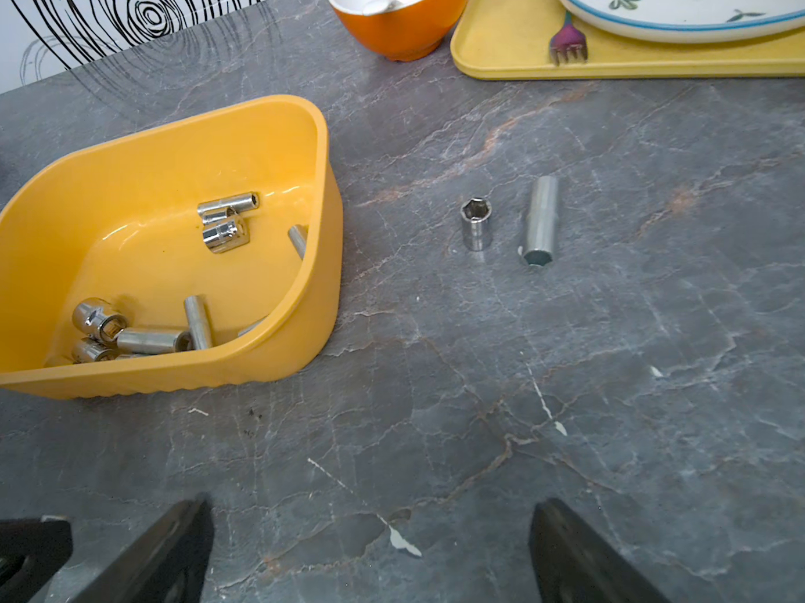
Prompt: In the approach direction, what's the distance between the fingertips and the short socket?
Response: 0.142 m forward.

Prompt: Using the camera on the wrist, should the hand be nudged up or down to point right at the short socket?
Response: That's a move up.

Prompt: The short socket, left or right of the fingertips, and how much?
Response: 0.056 m right or so.

